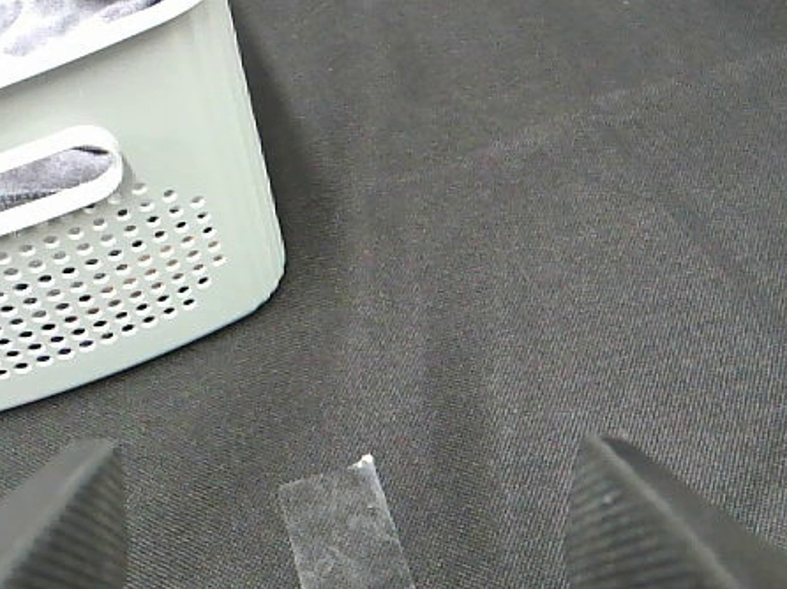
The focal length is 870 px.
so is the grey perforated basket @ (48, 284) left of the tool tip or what yes
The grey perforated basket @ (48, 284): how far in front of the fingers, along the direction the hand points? 25.0 centimetres
